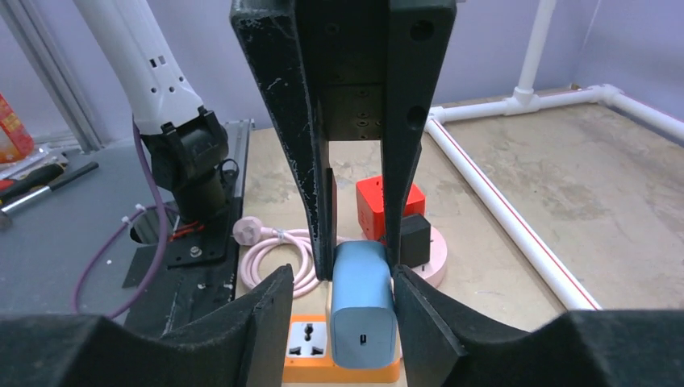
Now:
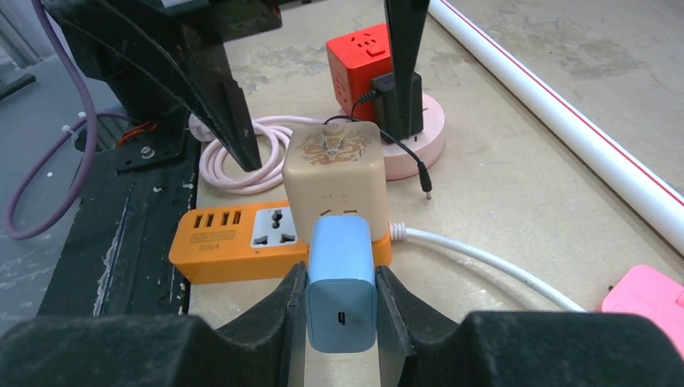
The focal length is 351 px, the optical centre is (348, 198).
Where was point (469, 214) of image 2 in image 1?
hidden
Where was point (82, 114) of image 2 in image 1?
[139, 206]
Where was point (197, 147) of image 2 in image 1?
[236, 251]
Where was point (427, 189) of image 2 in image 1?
hidden
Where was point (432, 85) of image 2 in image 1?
[438, 211]
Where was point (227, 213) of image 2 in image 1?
hidden
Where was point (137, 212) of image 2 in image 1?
[184, 307]
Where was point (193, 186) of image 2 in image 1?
[232, 287]
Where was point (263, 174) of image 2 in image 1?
[294, 283]
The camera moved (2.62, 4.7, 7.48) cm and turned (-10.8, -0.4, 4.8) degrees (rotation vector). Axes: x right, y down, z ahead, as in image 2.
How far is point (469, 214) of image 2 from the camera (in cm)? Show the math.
Same point in image 1: hidden, so can't triangulate
Estimated depth ≈ 27.3 cm
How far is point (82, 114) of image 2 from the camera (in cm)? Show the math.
Same point in image 1: (139, 206)
Lens distortion: small
Corrected for the turn = (139, 206) rotated by (10.8, 0.4, -4.8) degrees = (139, 157)
Disparity in x = 139 - 82 = 57 px
Pixels from centre = 139 - 348 = -209 px
Depth = (focal length × move right - pixels from centre × move ahead) / disparity = (351 × 2.62 - (-209) × 7.48) / 57 = (919.62 - (-1563.32)) / 57 = 2482.94 / 57 = 43.6 cm
